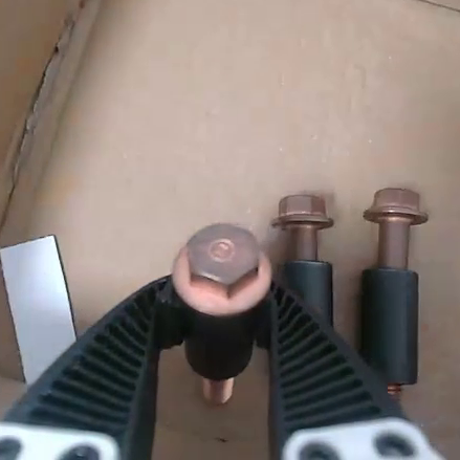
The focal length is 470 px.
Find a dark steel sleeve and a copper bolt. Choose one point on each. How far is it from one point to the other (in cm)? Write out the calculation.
Dark steel sleeve: at (389, 305), depth ~ 15.1 cm
Copper bolt: at (303, 218), depth ~ 15.7 cm
Difference in the image plane ~ 3.8 cm
Depth difference = 15.7 - 15.1 = 0.6 cm
Distance = sqrt(difference in the image plane**2 + depth difference**2) = sqrt(3.8**2 + 0.6**2) = 3.8 cm
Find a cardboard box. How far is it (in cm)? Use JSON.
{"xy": [114, 104], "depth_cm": 17.5}
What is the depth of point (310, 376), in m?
0.091
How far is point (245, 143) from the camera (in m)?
0.176
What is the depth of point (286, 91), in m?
0.182
